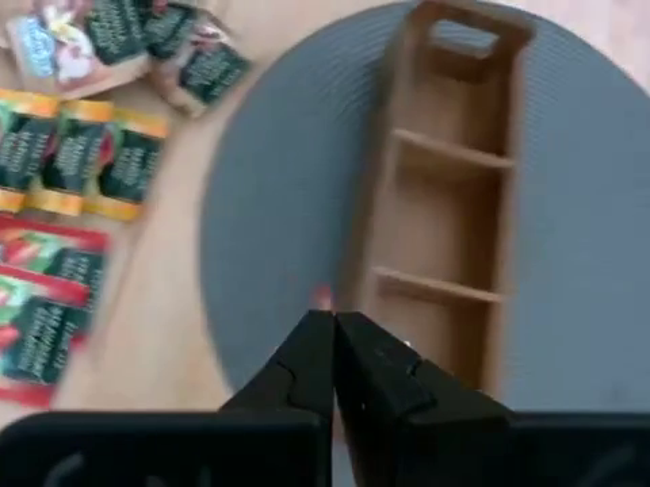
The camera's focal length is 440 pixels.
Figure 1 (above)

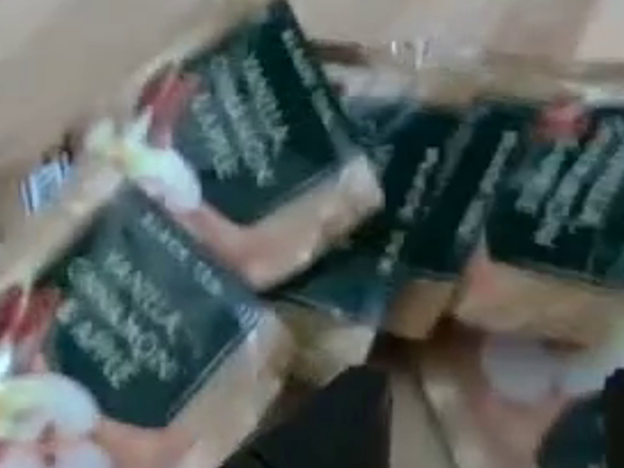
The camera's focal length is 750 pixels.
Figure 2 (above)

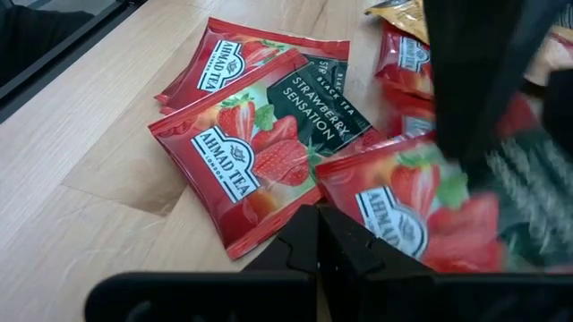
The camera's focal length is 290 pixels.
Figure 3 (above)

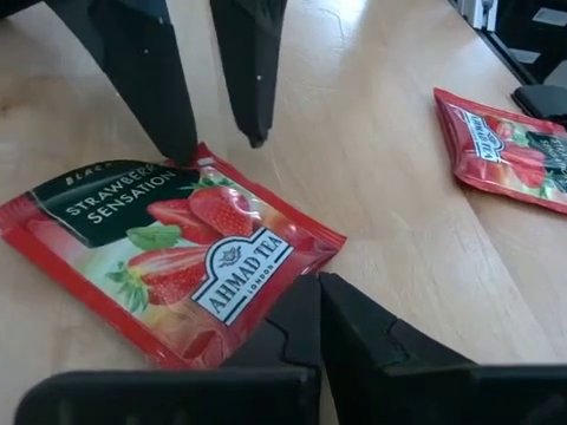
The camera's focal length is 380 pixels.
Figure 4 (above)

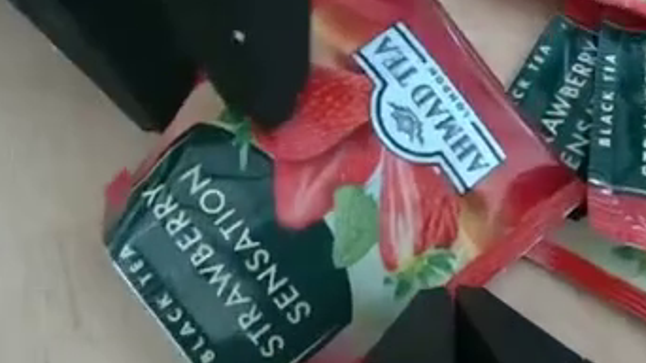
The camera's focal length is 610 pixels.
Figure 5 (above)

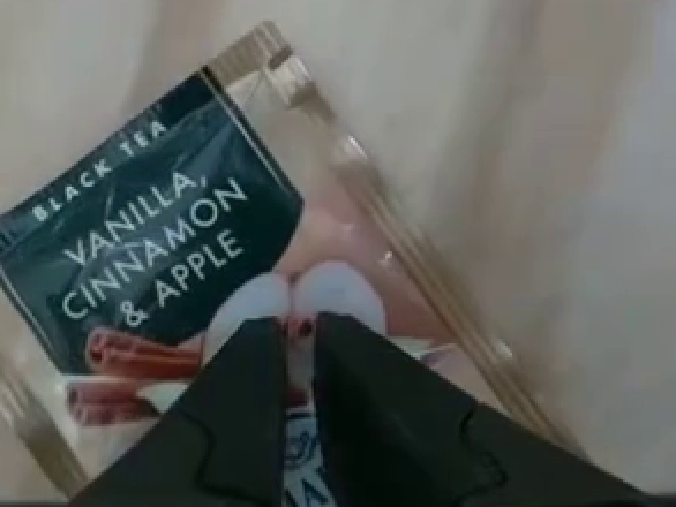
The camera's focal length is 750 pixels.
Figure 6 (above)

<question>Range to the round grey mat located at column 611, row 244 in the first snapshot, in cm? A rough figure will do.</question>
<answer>31 centimeters</answer>
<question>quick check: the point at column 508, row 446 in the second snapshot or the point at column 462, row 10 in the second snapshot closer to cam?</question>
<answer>the point at column 508, row 446 in the second snapshot</answer>
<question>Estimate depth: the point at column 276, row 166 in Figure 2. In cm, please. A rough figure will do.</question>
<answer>14 centimeters</answer>
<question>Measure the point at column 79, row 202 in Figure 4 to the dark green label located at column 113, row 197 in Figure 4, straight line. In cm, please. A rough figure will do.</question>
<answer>1 centimeter</answer>
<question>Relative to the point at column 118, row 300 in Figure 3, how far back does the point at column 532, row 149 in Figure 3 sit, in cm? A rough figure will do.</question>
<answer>8 centimeters</answer>
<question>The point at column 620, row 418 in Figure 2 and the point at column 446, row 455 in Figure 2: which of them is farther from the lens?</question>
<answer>the point at column 446, row 455 in Figure 2</answer>
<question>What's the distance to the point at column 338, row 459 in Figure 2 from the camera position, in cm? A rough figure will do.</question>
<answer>7 centimeters</answer>
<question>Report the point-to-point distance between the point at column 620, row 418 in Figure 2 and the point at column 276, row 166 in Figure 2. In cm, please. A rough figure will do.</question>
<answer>7 centimeters</answer>
